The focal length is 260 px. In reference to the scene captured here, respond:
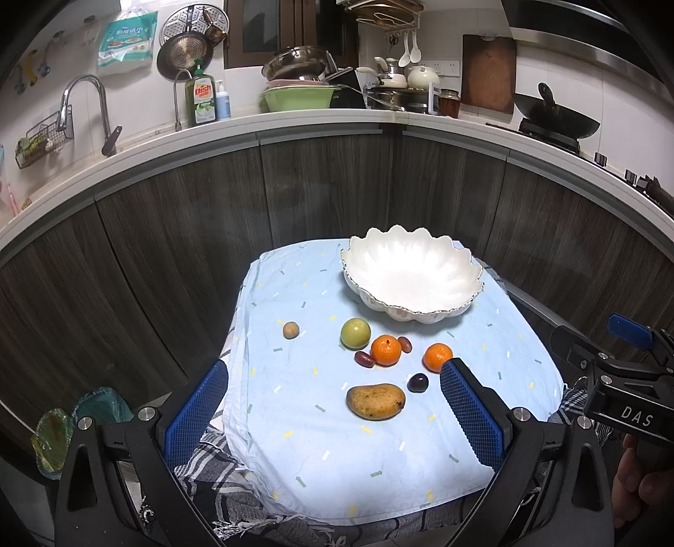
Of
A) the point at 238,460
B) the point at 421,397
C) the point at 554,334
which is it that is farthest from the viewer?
the point at 554,334

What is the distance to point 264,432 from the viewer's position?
28.6cm

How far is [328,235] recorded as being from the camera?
78.3cm

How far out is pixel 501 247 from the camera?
1.887 ft

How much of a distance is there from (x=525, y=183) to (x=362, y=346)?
0.53 meters

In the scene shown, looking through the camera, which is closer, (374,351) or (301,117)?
(374,351)

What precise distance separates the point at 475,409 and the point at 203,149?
1.936 ft

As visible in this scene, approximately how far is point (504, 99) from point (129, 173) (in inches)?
51.11

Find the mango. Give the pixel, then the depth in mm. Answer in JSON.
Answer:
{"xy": [375, 401], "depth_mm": 295}

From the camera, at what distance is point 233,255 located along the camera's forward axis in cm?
62.2

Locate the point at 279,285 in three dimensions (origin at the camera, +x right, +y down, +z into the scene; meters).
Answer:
(-0.111, 0.000, 0.519)

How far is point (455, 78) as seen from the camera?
818 millimetres

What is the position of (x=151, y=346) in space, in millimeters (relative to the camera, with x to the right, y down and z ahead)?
(-513, 171, 583)

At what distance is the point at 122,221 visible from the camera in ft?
1.31

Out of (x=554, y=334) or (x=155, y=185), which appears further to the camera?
(x=554, y=334)

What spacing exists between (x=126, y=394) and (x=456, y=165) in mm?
1203

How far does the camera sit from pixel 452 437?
0.27 meters

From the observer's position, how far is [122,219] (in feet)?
1.31
